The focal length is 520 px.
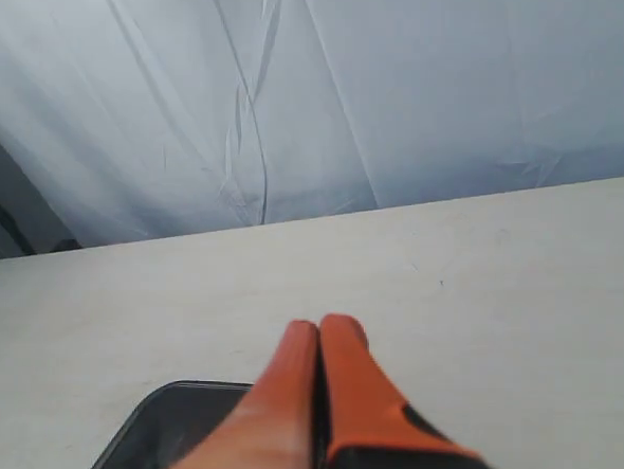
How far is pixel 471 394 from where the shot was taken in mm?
527

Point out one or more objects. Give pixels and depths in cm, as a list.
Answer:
- lid (161,429): 53.2 cm

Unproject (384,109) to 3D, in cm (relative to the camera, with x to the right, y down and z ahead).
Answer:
(11.3, -19.5, 80.8)

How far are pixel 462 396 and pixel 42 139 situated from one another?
0.929 m

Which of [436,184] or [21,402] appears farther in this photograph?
[436,184]

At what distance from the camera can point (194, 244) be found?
0.937 metres

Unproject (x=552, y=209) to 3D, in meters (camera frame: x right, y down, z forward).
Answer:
(0.328, -0.035, 0.712)

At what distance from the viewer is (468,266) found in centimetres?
67.5

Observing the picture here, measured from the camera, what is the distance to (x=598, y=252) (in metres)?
0.623

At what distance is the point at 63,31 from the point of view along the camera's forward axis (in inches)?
34.27

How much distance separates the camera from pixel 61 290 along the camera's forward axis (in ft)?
3.118

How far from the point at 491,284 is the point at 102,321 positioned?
0.586m

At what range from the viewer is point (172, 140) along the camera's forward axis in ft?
3.150

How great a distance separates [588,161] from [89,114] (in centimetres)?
85.8

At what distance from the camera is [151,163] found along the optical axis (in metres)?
1.012

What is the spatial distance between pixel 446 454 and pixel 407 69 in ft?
2.465

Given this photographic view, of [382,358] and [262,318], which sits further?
[262,318]

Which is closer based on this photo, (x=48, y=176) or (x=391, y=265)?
(x=391, y=265)
